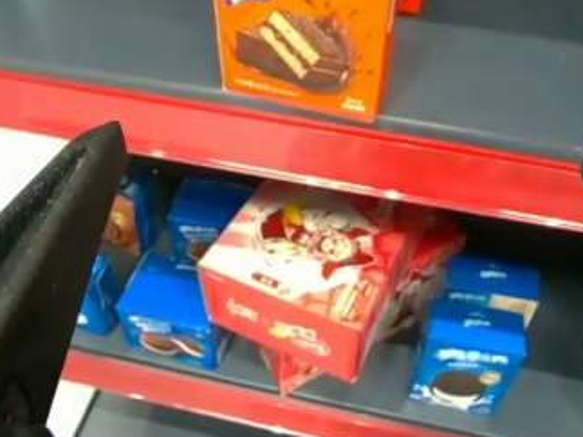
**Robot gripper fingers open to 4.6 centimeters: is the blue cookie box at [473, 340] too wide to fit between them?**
Yes.

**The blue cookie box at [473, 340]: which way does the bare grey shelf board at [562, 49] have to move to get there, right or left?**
Left.

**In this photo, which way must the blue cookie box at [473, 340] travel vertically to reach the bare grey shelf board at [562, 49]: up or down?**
Up.

